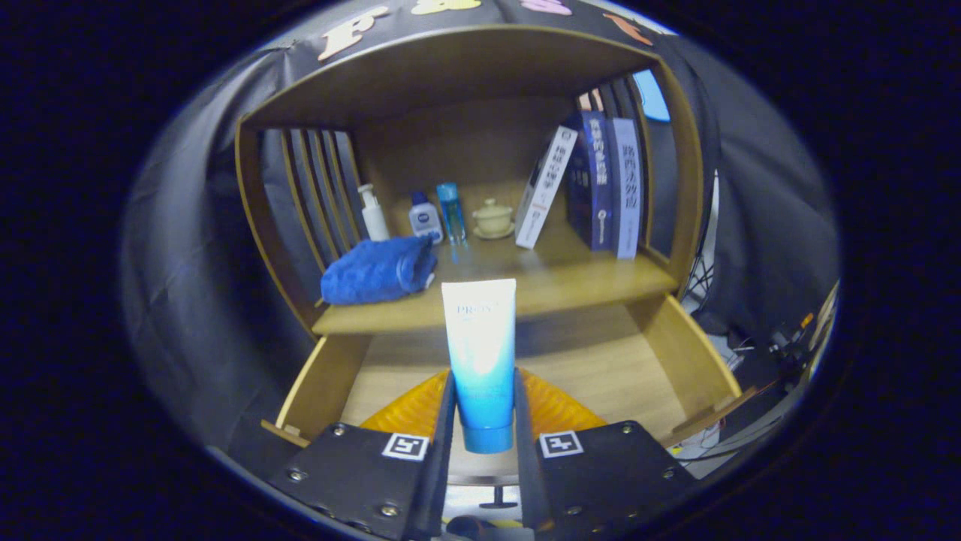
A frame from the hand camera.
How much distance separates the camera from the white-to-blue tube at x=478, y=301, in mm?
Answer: 111mm
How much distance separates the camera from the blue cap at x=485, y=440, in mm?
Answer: 104mm
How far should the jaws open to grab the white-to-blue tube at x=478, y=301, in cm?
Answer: 3.1cm
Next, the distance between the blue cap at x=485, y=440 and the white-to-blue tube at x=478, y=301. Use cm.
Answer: 8.7cm
